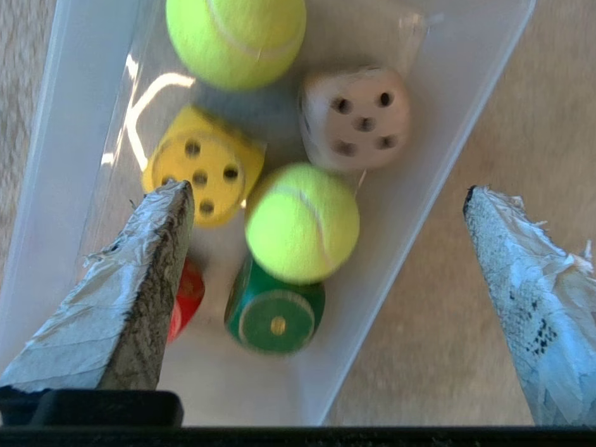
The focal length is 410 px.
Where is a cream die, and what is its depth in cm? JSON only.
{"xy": [355, 118], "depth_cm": 21.3}
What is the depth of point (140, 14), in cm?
22.2
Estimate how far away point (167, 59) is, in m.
0.229
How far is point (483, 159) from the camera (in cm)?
27.4
